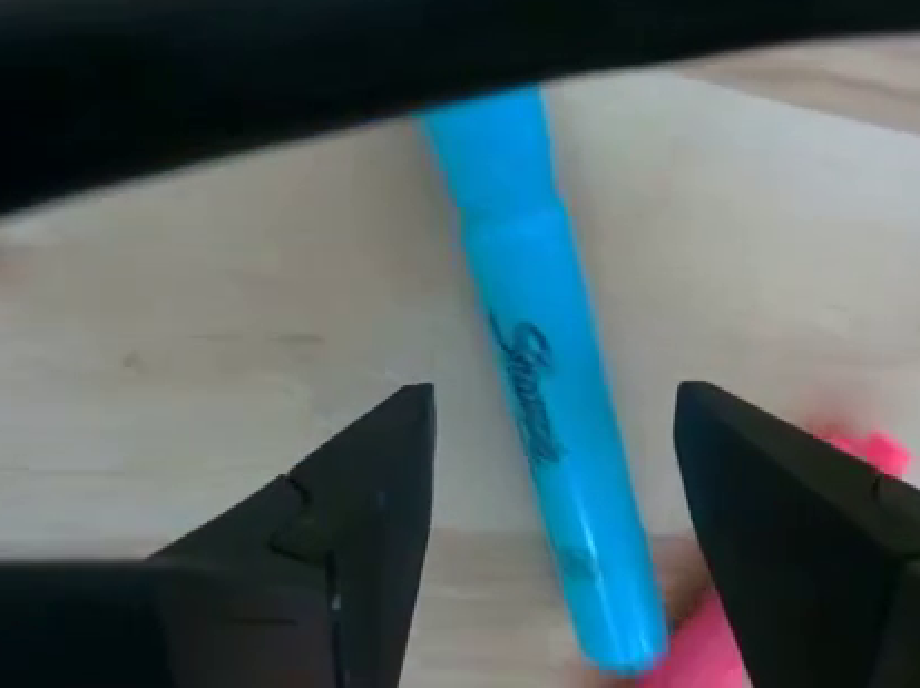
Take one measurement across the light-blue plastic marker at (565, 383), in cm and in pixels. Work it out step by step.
Physical size ≈ 1.6 cm
Edge pixels: (509, 397), (602, 375)
Size in pixels = √((602 - 509)² + (397 - 375)²) = 96 px
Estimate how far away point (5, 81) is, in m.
0.097
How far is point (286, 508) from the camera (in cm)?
6.6
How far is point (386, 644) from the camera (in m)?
0.078
